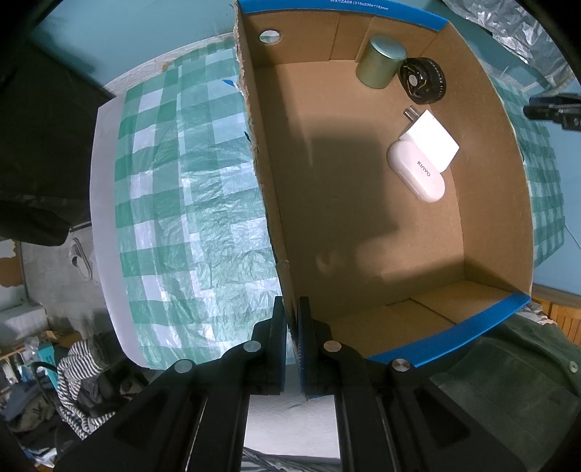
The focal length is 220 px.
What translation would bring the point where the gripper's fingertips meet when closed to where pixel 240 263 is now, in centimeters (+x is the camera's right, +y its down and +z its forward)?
(-4.7, -1.6, 8.4)

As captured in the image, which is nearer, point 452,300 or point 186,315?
point 452,300

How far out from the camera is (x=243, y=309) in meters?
0.217

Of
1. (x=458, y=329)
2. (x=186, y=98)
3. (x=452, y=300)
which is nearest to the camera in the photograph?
(x=458, y=329)

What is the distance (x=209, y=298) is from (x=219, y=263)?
0.127 feet

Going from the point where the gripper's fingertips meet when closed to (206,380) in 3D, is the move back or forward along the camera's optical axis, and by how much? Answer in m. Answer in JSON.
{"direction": "back", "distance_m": 0.066}

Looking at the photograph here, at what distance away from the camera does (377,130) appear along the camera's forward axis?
8.13 inches

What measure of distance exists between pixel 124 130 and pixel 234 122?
0.159 m

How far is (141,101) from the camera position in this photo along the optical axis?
0.201 metres

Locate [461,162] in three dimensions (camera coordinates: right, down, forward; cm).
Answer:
(20.1, -9.5, 18.7)

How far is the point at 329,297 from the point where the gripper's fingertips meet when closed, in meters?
0.095

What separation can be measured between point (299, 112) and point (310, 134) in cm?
3.0

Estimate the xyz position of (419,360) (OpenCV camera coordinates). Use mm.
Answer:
(82, 73, 108)

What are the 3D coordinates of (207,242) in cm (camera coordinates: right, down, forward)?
(-8.1, -0.2, 21.3)

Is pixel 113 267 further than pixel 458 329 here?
Yes

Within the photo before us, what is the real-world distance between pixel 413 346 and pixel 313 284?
0.114 meters

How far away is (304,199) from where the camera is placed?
8.25 inches

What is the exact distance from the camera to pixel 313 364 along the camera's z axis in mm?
73

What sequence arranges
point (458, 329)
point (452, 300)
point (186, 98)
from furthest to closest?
point (186, 98), point (452, 300), point (458, 329)

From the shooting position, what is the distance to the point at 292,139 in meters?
0.206

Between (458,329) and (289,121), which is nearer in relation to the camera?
(458,329)

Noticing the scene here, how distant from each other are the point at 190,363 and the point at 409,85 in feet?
1.050

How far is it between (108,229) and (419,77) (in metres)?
0.408

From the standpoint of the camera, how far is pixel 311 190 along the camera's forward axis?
0.687ft

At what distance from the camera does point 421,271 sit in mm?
216

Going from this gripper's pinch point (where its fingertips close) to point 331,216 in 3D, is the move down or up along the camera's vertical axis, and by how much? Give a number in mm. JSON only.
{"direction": "up", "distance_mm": 61}

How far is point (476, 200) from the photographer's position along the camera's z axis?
0.179 metres
